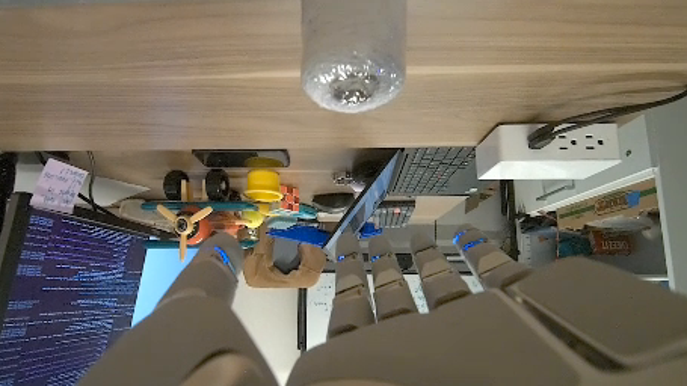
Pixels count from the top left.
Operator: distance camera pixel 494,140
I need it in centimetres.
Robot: 42.9
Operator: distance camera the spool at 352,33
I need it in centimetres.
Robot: 14.2
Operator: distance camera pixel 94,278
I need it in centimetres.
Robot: 61.8
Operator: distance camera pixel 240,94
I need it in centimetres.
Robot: 35.1
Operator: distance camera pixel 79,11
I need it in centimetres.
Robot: 24.8
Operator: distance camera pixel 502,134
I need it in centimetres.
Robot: 41.7
